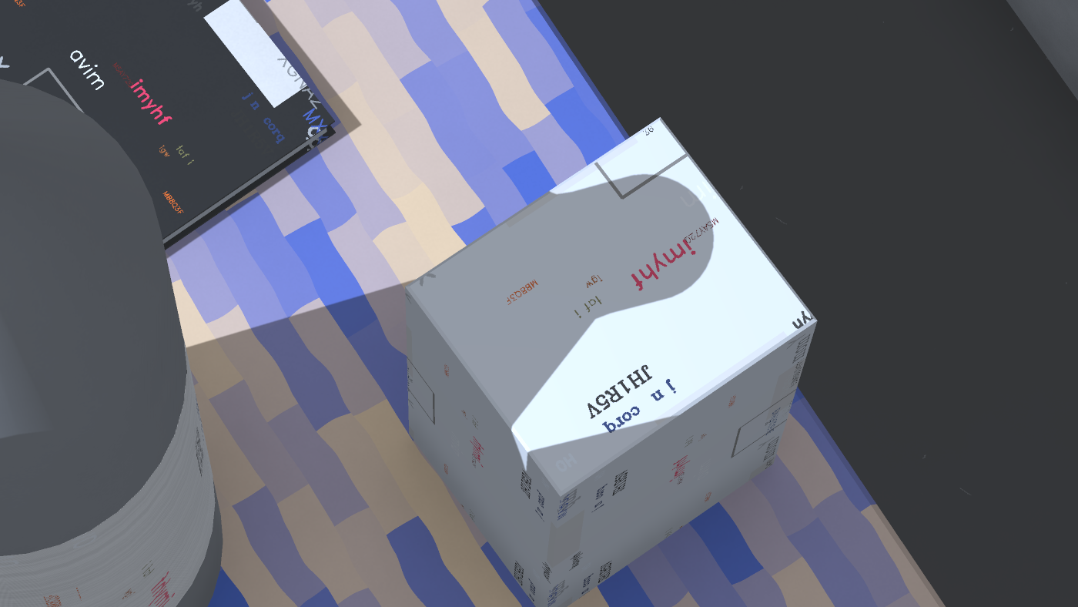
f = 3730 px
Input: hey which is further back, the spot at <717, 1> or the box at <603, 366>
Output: spot at <717, 1>
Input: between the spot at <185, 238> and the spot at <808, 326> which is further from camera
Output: spot at <185, 238>
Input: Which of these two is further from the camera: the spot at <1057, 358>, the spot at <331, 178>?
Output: spot at <1057, 358>
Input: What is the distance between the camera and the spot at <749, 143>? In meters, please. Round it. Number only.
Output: 1.7
